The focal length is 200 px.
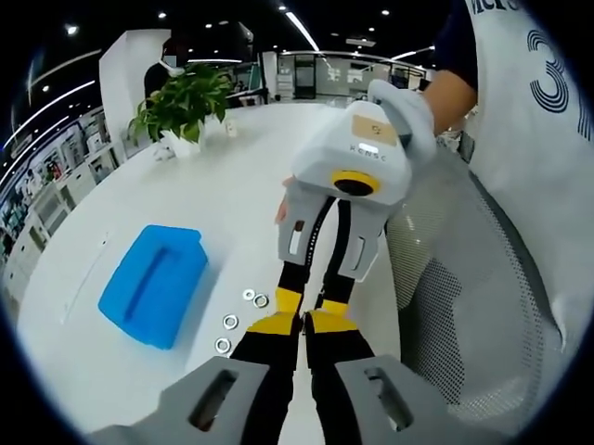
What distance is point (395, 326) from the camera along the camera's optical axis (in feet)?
0.62

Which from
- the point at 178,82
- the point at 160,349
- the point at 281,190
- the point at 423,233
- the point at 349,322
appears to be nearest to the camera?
the point at 349,322

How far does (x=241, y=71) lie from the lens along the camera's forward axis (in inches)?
186.93

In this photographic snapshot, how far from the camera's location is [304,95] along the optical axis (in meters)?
5.62

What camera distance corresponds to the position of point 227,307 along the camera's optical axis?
215mm

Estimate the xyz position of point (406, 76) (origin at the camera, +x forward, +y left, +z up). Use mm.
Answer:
(3926, -3147, 4364)

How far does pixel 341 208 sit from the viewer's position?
162 millimetres

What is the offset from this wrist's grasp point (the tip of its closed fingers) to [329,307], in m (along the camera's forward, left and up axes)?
(0.030, -0.020, -0.009)

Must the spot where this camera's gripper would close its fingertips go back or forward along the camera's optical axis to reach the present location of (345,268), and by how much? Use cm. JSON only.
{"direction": "forward", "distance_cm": 3.3}

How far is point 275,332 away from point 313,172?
0.09 m

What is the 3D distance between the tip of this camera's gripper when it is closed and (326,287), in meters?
0.04

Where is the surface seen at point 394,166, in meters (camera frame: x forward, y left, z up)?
(0.088, -0.048, 0.029)

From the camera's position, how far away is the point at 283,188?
0.41 metres

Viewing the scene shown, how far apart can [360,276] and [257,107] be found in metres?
1.74

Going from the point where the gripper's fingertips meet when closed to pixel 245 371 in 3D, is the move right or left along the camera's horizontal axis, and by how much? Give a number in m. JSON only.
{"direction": "left", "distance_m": 0.022}

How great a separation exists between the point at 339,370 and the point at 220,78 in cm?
77.8

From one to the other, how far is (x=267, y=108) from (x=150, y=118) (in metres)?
1.10

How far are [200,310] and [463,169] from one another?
0.41 m

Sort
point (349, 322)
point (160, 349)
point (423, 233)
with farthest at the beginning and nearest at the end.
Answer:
1. point (423, 233)
2. point (160, 349)
3. point (349, 322)

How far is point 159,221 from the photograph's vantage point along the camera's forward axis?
342 millimetres

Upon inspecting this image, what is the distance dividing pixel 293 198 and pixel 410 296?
0.22 metres

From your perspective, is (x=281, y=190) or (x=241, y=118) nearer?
(x=281, y=190)

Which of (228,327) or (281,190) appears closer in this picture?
(228,327)

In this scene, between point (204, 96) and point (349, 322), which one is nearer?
point (349, 322)

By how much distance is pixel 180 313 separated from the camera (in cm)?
19.4

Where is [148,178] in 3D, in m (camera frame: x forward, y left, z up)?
(0.515, 0.527, 0.156)

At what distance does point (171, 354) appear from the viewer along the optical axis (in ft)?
0.51
